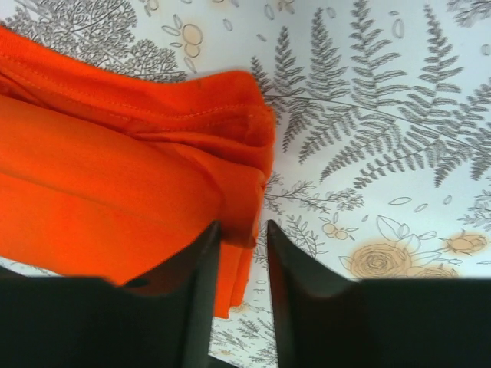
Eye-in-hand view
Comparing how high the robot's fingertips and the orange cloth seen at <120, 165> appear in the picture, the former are lower.
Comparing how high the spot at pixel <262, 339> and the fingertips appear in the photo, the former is lower.
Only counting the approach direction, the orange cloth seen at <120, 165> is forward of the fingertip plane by 3 centimetres.
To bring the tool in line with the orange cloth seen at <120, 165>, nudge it left.
